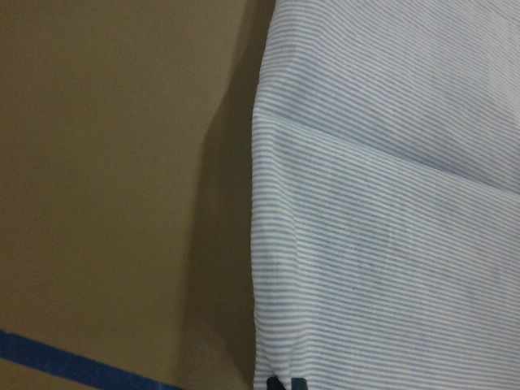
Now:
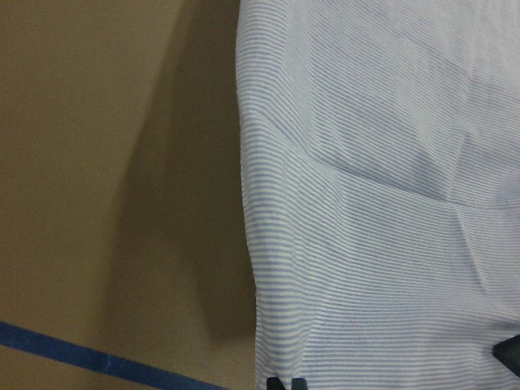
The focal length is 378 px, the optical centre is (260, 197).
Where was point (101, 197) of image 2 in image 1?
[154, 193]
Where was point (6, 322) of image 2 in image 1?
[44, 343]
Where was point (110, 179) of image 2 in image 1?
[165, 171]
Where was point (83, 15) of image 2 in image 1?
out of view
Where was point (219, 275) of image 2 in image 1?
hidden
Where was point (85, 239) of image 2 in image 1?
[136, 243]
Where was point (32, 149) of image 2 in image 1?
[77, 135]
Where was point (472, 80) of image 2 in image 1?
out of view
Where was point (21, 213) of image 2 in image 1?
[63, 211]
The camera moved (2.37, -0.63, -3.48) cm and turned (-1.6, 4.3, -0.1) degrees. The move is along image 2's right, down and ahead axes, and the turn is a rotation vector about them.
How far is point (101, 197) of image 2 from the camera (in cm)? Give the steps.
Same point in image 1: (154, 193)
Lens distortion: small
Without the rotation = (154, 193) rotated by (1.6, -4.3, 0.1) degrees = (123, 182)
Disparity in x = 123 - 101 = 22 px
Pixels from centre = 123 - 260 = -137 px
Depth = (focal length · move right - pixels from centre · move ahead) / disparity = (378 · 2.37 - (-137) · (-3.48)) / 22 = (895.86 - 476.76) / 22 = 419.1 / 22 = 19.1 cm
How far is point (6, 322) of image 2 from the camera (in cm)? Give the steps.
Same point in image 1: (44, 343)
Lens distortion: small
Without the rotation = (44, 343) rotated by (1.6, -4.3, 0.1) degrees = (7, 337)
Disparity in y = 337 - 322 = 15 px
Pixels from centre = 337 - 197 = 140 px
Depth = (focal length · move down - pixels from centre · move ahead) / disparity = (378 · (-0.63) - 140 · (-3.48)) / 15 = (-238.14 - (-487.2)) / 15 = 249.06 / 15 = 16.6 cm
